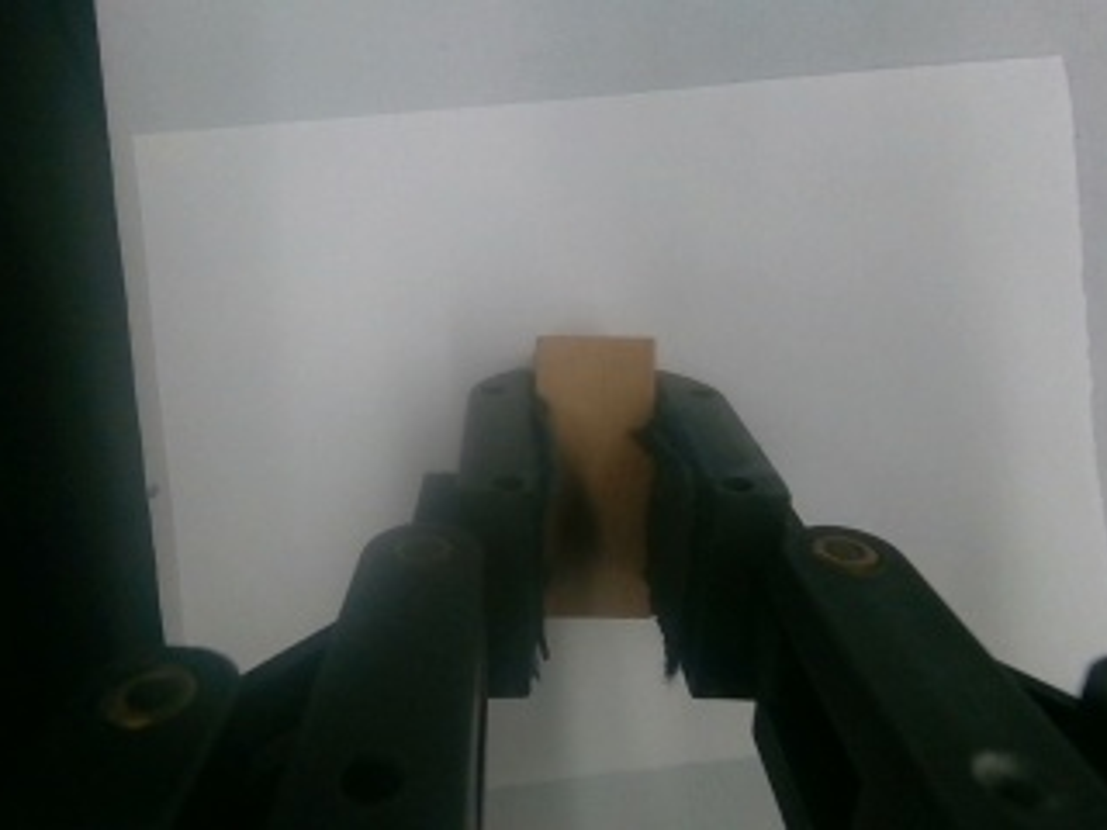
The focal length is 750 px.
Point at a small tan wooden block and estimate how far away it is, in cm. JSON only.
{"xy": [593, 371], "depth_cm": 9.4}
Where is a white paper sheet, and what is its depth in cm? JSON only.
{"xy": [818, 226], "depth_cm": 11.6}
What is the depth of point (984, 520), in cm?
11.7
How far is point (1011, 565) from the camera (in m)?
0.118
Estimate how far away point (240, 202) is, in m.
0.113
